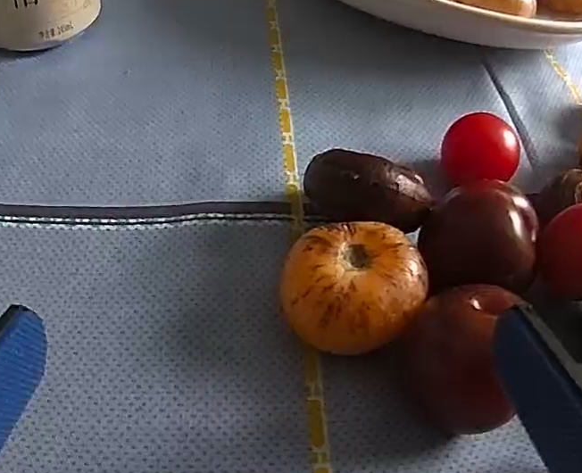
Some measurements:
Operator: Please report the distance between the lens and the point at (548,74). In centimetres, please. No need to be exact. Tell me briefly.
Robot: Along the camera's viewing axis, the point at (548,74) is 26cm out.
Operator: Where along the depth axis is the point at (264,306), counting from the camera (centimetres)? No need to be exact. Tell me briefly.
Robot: Seen from the camera, the point at (264,306) lies at a depth of 17cm.
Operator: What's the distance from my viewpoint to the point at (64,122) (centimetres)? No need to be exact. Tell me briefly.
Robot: The distance from the camera to the point at (64,122) is 21cm.
